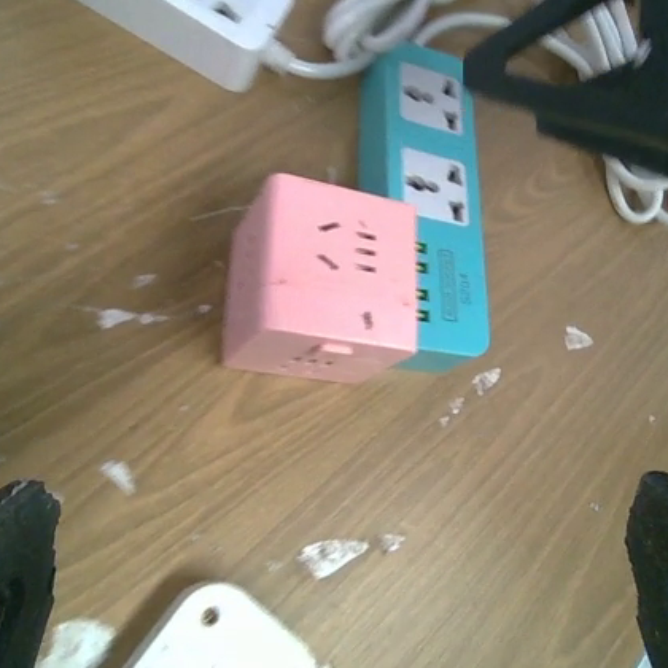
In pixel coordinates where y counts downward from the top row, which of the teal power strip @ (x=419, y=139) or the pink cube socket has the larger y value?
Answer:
the pink cube socket
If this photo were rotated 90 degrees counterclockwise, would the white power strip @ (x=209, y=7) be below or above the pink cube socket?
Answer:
below
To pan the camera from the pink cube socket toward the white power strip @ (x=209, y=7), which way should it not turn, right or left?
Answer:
right
